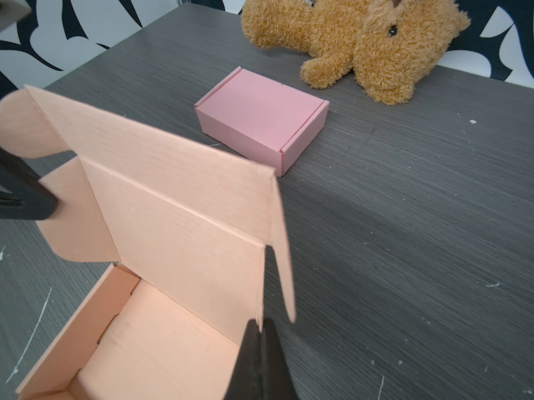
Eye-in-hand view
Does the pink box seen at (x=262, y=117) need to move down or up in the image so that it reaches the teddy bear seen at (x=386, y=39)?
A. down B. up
B. up
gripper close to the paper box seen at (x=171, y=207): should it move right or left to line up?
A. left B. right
A. left
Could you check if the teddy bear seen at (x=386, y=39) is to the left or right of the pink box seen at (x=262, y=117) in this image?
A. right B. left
A. right
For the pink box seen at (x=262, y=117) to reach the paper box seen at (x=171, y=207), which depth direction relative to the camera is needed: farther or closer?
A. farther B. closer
B. closer
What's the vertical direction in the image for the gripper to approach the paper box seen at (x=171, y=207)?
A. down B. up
B. up
